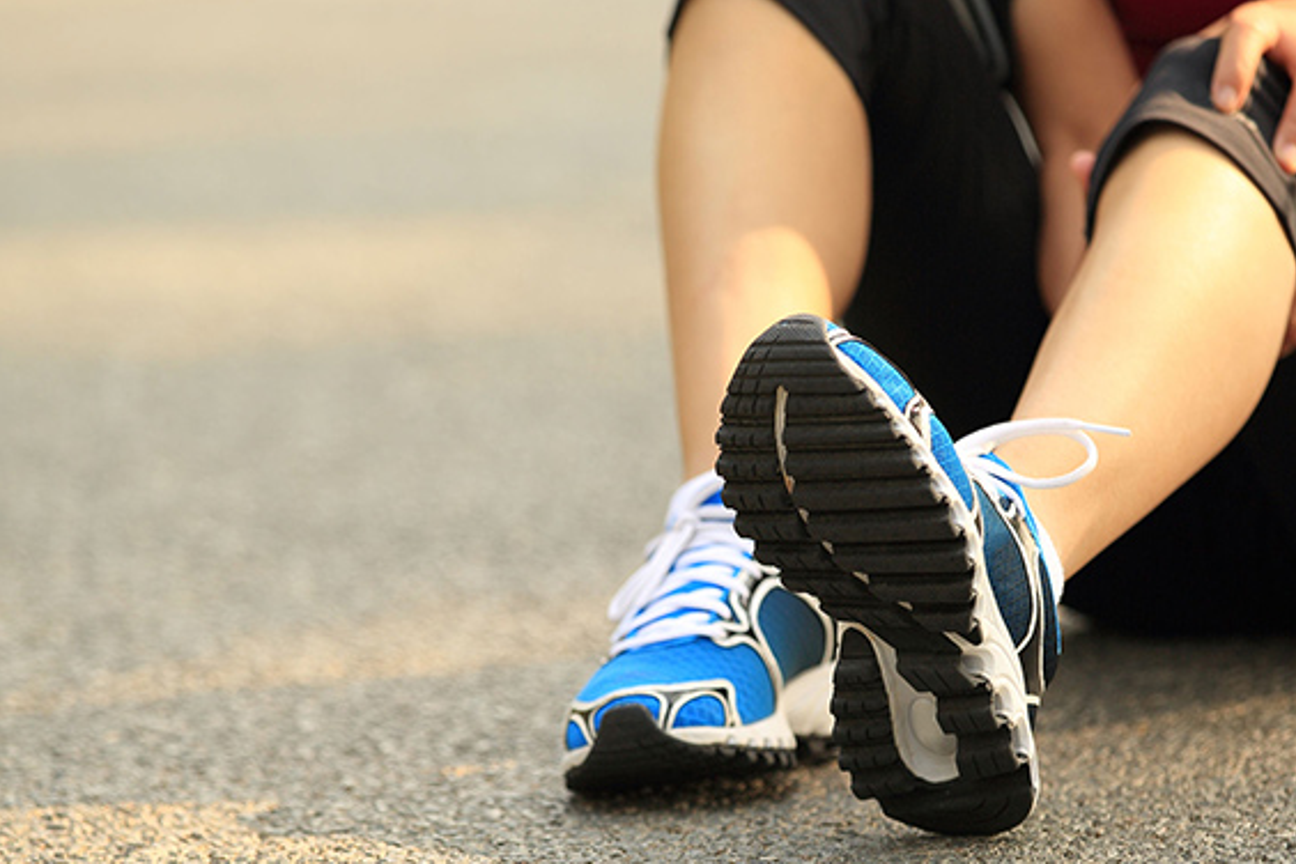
The distance between the lens and the blue running shoe near (901, 568) is 4.5 ft.
Point (1026, 600) and the blue running shoe near (901, 568) are 0.3 ft apart.
The estimated depth of point (1221, 311) from the camera is 5.0 ft.
The z-distance from the camera to point (1026, 600) is 4.7 ft.
Point (1122, 290) is at a depth of 5.0 ft.
The camera is separated from point (911, 518) by 4.5 ft.
distance from point (1221, 311) to point (911, 518) is roughly 0.8 ft
